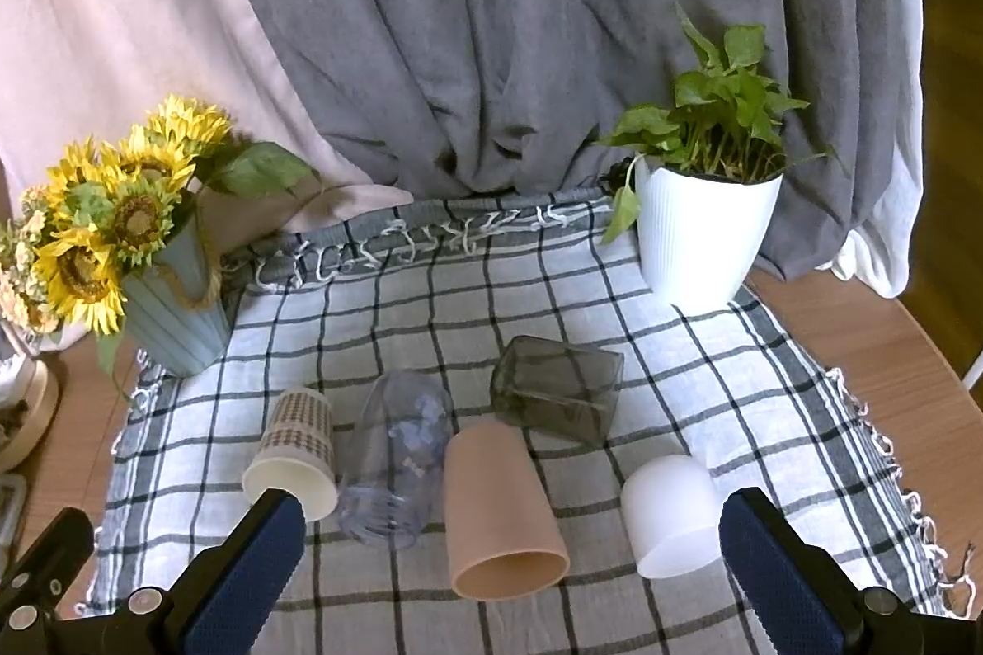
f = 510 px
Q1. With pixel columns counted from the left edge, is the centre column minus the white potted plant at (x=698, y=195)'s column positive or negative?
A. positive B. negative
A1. B

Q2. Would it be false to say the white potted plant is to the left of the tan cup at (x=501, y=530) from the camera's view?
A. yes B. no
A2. A

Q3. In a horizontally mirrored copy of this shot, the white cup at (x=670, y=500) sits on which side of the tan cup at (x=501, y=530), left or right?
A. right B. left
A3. B

